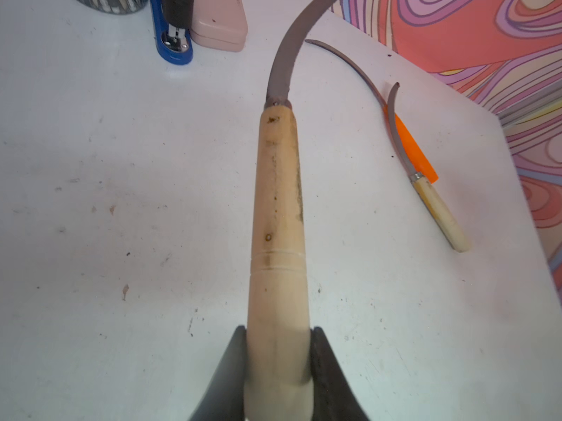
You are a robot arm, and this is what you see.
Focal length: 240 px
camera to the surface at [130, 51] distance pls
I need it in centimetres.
About 23.5 centimetres from the camera.
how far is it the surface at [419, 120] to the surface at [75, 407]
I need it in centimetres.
Looks like 57.8 centimetres.
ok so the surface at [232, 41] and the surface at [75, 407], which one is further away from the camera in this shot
The surface at [232, 41] lies farther out.
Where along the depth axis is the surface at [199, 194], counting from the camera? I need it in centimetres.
The camera is 22.7 centimetres from the surface at [199, 194].
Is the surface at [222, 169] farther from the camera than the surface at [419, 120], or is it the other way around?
The surface at [419, 120] is the more distant one.
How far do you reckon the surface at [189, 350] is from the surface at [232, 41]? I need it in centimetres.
roughly 30.9 centimetres
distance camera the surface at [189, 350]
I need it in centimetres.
Roughly 19.0 centimetres.
